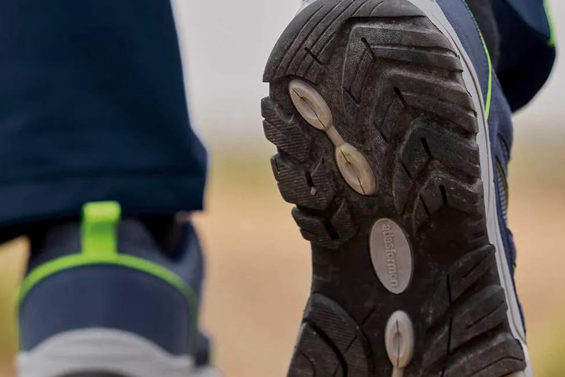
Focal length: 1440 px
Query: Identify whichever of the black rubber outsole at x=353, y=328 and the green trim on shoe at x=106, y=253 lies farther from the camera. Tell me briefly.
Result: The green trim on shoe is further.
Query: Guess how far the grey midsole at x=477, y=101 is from the lens. [cm] Tell me briefly.
Result: That's 64.0 cm.
Query: Say whether the point at x=449, y=198 is located less than 30 cm from the camera that shot this.
Result: No
Query: How far is the shoe upper at x=115, y=281 from where the picture was taken? [cm] Tell me briefly.
Result: Its depth is about 87.6 cm.
Query: If you stretched a string from the black rubber outsole at x=353, y=328 straight to the point at x=322, y=124, how long would it be? [cm] Tell me briefly.
Result: Around 9.9 cm, point to point.
Query: How far into the scene is the oval logo on sole, counting from the camera? [cm] Tell me briefly.
Result: Maybe 66.1 cm.
Query: How far into the scene is the point at x=343, y=7, counting from the camera? [cm] Tell me briefly.
Result: It's roughly 63.2 cm from the lens.
